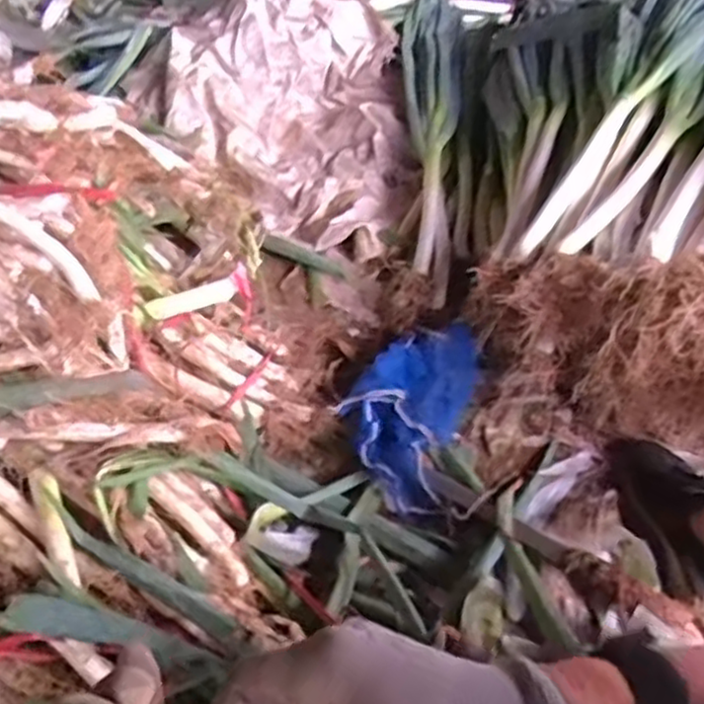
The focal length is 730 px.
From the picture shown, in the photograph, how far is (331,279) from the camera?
117.2 centimetres

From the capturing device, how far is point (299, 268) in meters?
1.18

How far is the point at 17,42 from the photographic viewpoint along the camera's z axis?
4.913 feet

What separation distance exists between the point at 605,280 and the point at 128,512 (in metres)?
0.59

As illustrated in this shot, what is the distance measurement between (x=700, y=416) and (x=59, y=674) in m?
0.77

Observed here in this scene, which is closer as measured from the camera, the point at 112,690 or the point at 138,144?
the point at 112,690

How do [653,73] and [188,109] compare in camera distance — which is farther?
[188,109]

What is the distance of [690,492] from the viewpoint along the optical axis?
0.81 metres

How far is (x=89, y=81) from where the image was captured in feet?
4.43

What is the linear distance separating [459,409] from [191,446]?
372 mm

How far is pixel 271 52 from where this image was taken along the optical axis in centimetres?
142.0

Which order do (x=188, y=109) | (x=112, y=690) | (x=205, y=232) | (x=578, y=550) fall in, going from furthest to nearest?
(x=188, y=109)
(x=205, y=232)
(x=578, y=550)
(x=112, y=690)

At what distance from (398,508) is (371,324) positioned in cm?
33.1

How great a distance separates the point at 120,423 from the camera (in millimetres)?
729

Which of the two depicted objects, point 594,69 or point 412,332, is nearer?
point 412,332

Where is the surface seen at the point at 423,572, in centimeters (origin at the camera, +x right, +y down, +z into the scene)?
(7.9, 24.5, 80.7)

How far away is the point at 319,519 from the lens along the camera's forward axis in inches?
32.44

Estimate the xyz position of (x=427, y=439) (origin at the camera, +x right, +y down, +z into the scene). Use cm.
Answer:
(9.3, 10.9, 90.2)

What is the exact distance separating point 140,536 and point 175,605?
0.08 metres

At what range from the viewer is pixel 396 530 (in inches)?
32.80

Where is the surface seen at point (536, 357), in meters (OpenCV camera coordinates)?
(0.238, 0.008, 0.944)

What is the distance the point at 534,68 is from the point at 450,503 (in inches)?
31.79

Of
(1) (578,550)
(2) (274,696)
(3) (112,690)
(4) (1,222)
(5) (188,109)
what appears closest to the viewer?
(3) (112,690)
